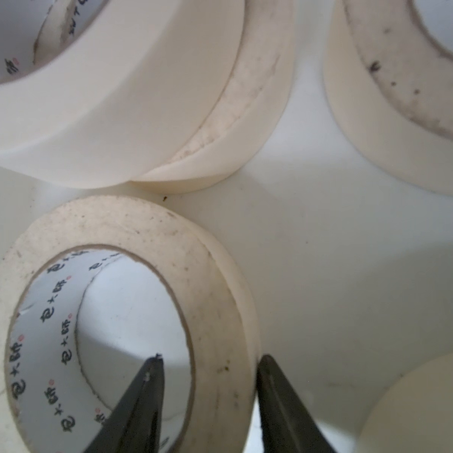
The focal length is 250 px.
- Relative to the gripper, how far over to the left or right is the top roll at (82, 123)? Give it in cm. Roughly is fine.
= left 3
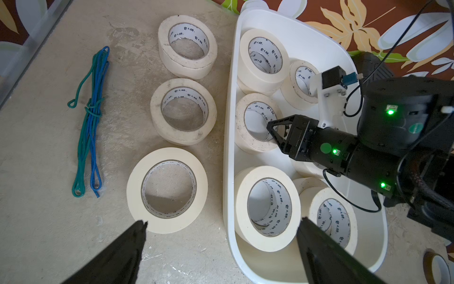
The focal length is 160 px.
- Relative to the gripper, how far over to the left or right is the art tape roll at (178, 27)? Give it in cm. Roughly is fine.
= left 9
